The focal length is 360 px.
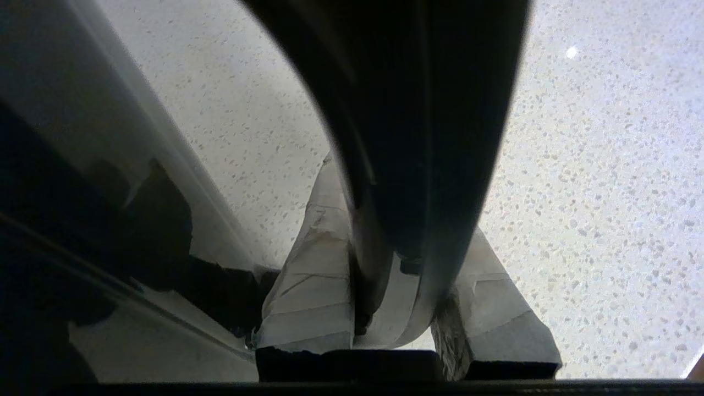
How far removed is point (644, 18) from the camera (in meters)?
0.278

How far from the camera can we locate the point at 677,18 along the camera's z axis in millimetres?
275

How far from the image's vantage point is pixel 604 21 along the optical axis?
28.1 centimetres
